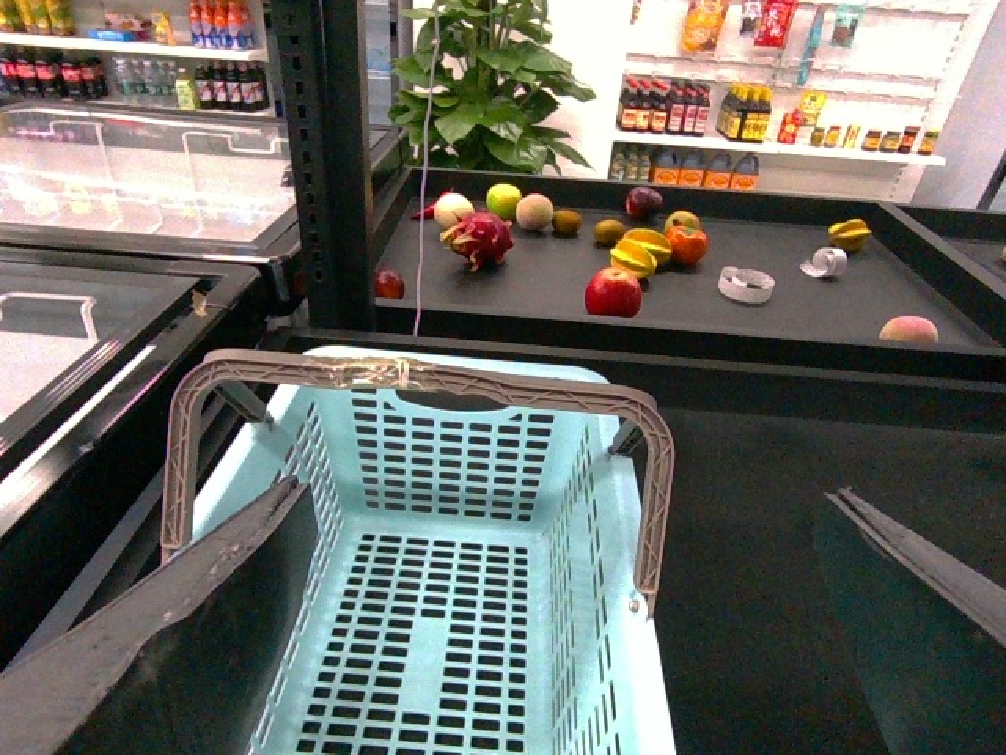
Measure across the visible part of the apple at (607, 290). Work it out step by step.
True size ≈ 9.2 cm
Endpoints: (587, 289), (641, 294)
Apparent size = √((641 - 587)² + (294 - 289)²) = 54 px
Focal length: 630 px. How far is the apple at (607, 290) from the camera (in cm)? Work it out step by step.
Depth = focal length × true size / apparent size = 630 × 9.2 / 54 = 107.3 cm
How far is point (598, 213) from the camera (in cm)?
155.3
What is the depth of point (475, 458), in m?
0.63
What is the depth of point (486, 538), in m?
0.66
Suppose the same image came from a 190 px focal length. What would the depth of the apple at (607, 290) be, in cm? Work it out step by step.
Depth = focal length × true size / apparent size = 190 × 9.2 / 54 = 32.4 cm
